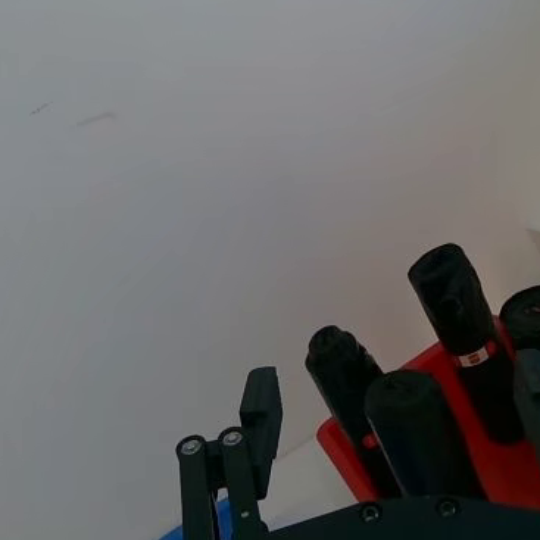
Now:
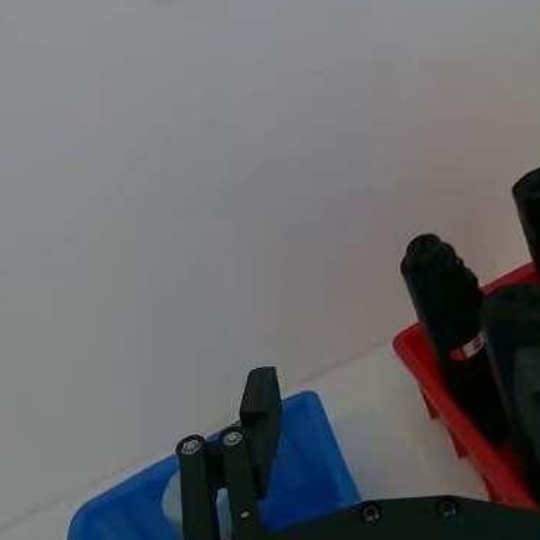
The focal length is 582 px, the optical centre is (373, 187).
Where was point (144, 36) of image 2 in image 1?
[53, 161]
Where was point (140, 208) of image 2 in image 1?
[59, 326]
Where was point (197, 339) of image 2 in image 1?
[128, 452]
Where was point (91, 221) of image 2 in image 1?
[9, 345]
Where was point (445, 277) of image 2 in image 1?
[346, 367]
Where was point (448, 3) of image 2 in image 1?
[344, 101]
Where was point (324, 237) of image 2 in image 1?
[248, 333]
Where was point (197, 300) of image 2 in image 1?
[125, 412]
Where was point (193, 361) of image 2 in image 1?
[125, 475]
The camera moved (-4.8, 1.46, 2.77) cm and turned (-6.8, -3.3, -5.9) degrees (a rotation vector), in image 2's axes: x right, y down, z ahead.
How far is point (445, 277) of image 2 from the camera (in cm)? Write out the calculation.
Same point in image 1: (346, 367)
Lens distortion: small
Without the rotation = (346, 367) rotated by (6.8, 3.3, 5.9) degrees = (365, 292)
Disparity in x = 365 - 445 = -80 px
Pixels from centre = 365 - 373 = -8 px
Depth = (focal length * move right - pixels from centre * move ahead) / disparity = (582 * (-4.8) - (-8) * 2.77) / (-80) = (-2793.6 - (-22.16)) / (-80) = -2771.44 / (-80) = 34.6 cm
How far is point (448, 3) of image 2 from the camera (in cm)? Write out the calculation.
Same point in image 1: (344, 101)
Lens distortion: small
Without the rotation = (344, 101) rotated by (6.8, 3.3, 5.9) degrees = (390, 28)
Disparity in x = 390 - 448 = -58 px
Pixels from centre = 390 - 373 = 17 px
Depth = (focal length * move right - pixels from centre * move ahead) / disparity = (582 * (-4.8) - 17 * 2.77) / (-58) = (-2793.6 - 47.09) / (-58) = -2840.69 / (-58) = 49.0 cm
